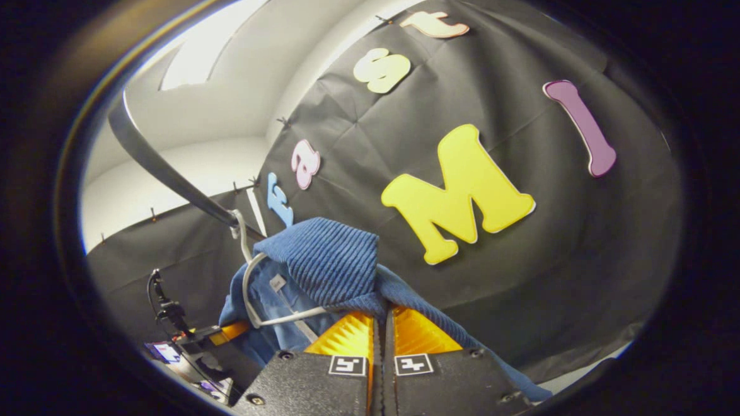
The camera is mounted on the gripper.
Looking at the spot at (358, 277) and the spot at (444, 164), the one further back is the spot at (444, 164).
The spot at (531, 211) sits 375 millimeters from the camera.
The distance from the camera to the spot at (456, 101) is 458 millimeters.
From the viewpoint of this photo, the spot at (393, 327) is 94 millimeters away.
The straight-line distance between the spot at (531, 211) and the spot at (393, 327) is 475 millimeters.
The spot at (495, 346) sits 414 millimeters from the camera.
